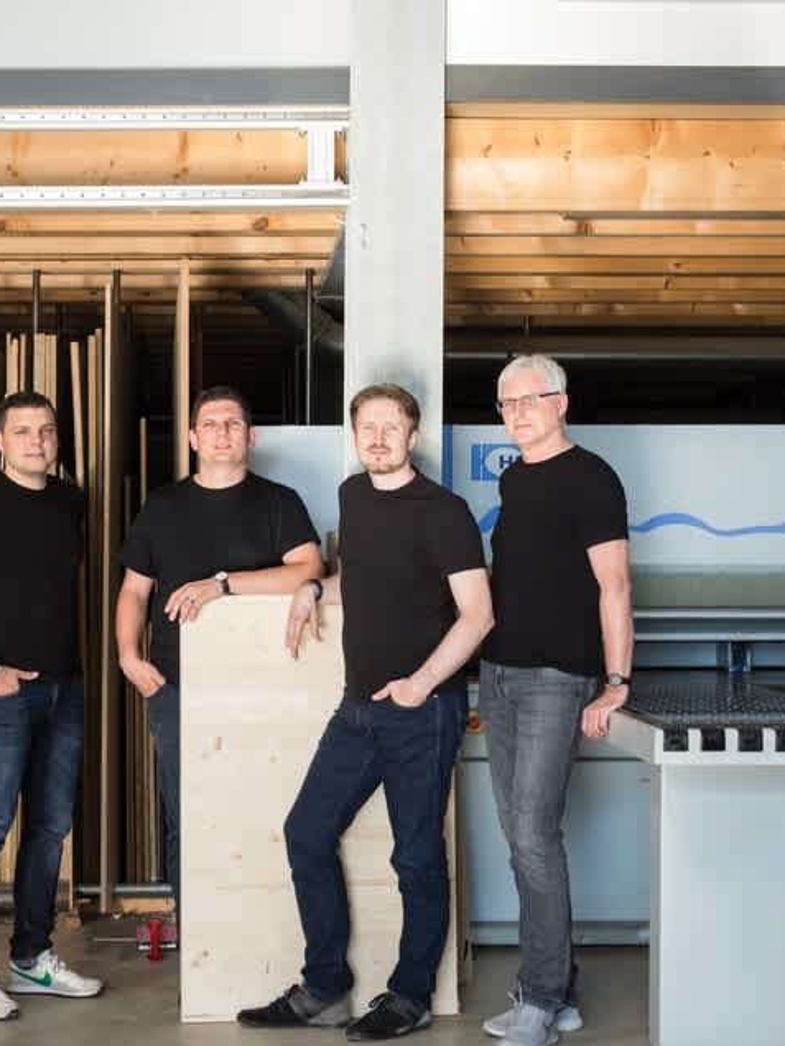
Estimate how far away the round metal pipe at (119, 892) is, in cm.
505.1
